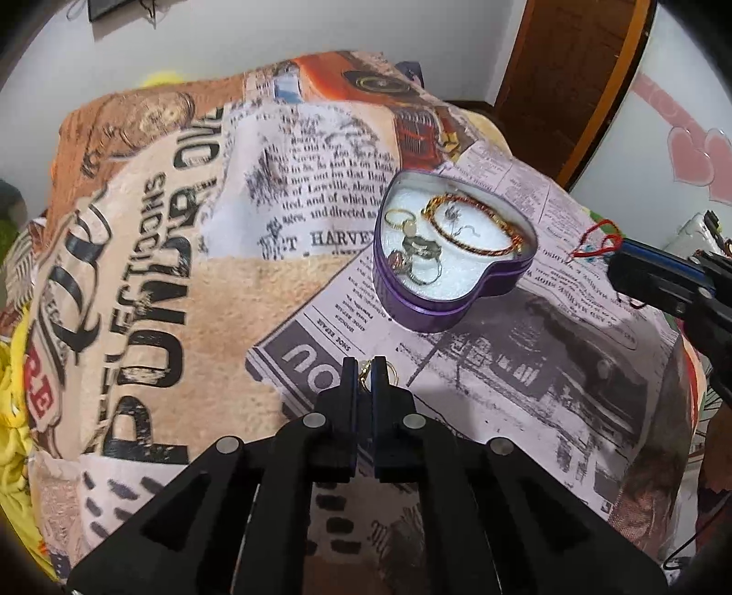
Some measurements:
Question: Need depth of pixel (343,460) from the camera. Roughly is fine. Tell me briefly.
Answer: Seen from the camera, pixel (343,460) lies at a depth of 0.07m.

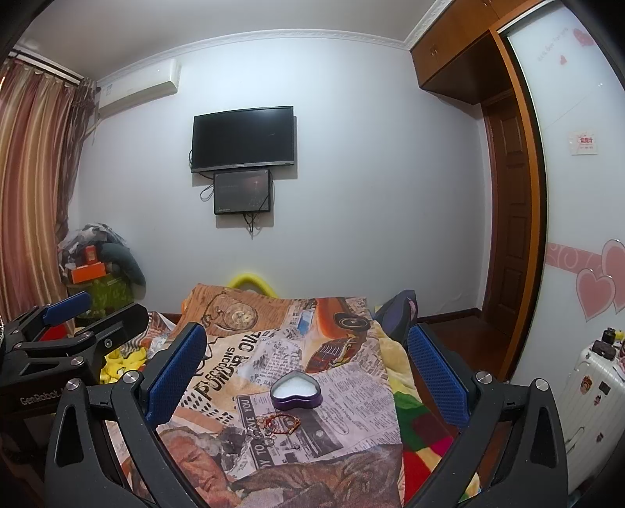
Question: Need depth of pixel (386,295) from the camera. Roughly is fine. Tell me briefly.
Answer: Seen from the camera, pixel (386,295) lies at a depth of 1.77m.

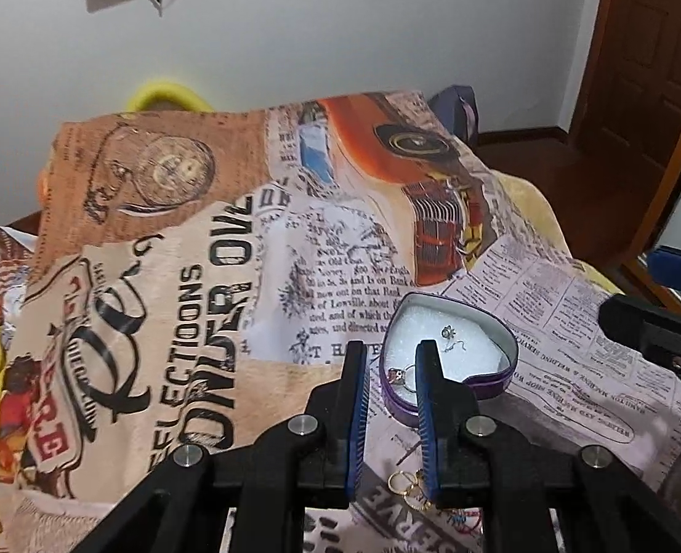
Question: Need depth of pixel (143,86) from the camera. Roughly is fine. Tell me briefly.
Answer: Seen from the camera, pixel (143,86) lies at a depth of 1.07m.

